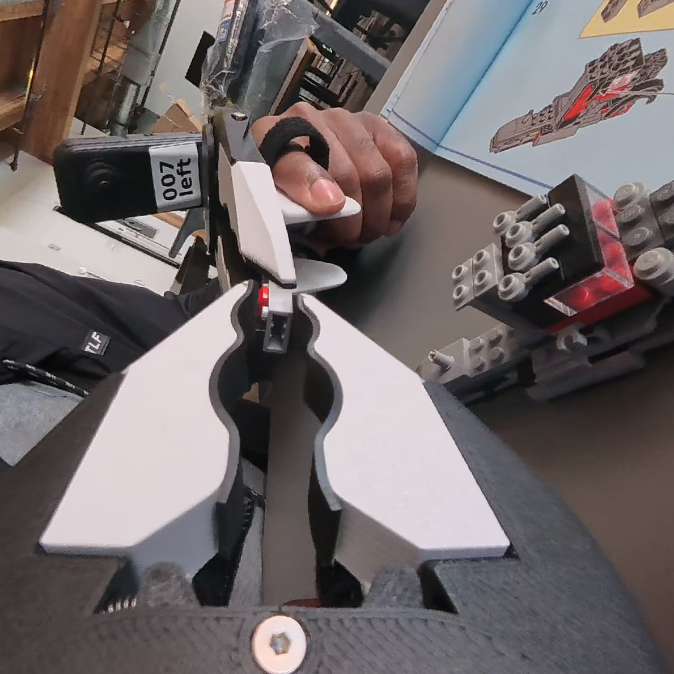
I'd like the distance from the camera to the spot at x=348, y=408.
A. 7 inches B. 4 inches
B
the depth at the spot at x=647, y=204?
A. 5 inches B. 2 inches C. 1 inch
A
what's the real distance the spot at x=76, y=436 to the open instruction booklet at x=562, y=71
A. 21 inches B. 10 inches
B
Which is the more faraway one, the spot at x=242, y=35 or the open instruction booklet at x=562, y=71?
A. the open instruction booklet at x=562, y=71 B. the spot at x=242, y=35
B
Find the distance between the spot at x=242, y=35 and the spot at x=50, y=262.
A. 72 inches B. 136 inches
B
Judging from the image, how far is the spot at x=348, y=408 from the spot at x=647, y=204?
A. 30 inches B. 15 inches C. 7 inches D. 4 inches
D
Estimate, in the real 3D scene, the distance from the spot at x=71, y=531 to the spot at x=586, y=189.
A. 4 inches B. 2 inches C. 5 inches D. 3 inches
C
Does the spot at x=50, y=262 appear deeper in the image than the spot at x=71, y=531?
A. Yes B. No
A
